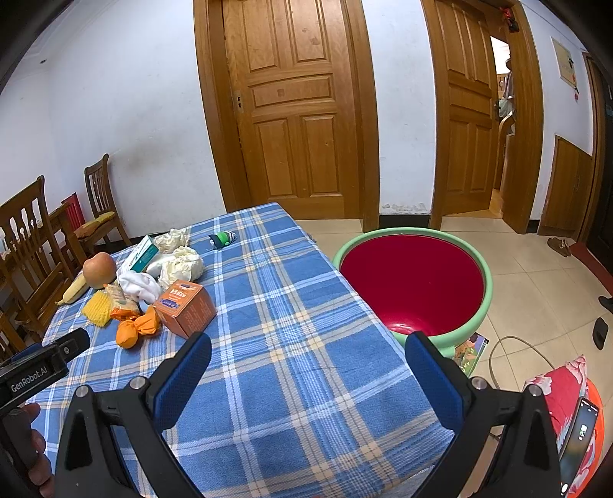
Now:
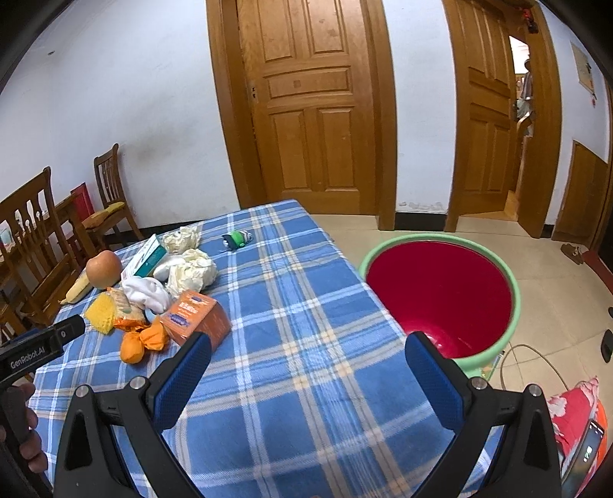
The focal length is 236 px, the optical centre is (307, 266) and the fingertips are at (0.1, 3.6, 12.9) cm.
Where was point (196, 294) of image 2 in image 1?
[185, 282]
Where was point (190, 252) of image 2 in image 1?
[180, 249]
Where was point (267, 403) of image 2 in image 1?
[246, 374]
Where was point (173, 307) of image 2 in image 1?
[164, 294]
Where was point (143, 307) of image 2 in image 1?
[137, 299]
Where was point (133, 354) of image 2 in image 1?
[128, 338]
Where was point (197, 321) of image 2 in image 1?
[185, 302]
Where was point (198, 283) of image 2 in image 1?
[187, 276]
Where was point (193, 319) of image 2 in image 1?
[182, 302]
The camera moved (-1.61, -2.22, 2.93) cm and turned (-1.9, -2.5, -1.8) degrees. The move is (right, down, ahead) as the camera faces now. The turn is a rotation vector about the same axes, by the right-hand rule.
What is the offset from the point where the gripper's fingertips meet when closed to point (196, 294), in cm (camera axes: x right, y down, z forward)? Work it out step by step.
In image 1: (185, 282)
Lens distortion: large, but it mostly cancels out here
Without the rotation = (185, 282) rotated by (1.9, 2.5, 1.8) degrees = (198, 270)
Parallax in y = 270 − 294 = -24 px
Pixels from centre = 270 − 266 = 4 px
Depth = (focal length × move down − pixels from centre × move ahead) ÷ parallax = (236 × (-2.22) − 4 × 2.93) ÷ (-24) = (-523.92 − 11.72) ÷ (-24) = -535.64 ÷ (-24) = 22.3 cm
Right of the camera ≈ -11.4 cm
Down from the camera ≈ 2.9 cm
From the fingertips = (right, down, depth) − fingertips = (-11.4, 2.9, 22.3) − (0.1, 3.6, 12.9) = (-11.5, -0.7, 9.4) cm
Would the fingertips close on that exact spot? no
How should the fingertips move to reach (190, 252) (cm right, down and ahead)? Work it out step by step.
In image 1: (180, 249)
Lens distortion: too large to triangulate
Depth by eye ≈ 27.8 cm
Right of the camera ≈ -15.0 cm
Down from the camera ≈ -1.8 cm
From the fingertips = (right, down, depth) − fingertips = (-15.0, -1.8, 27.8) − (0.1, 3.6, 12.9) = (-15.1, -5.4, 14.9) cm
Would the fingertips close on that exact spot? no
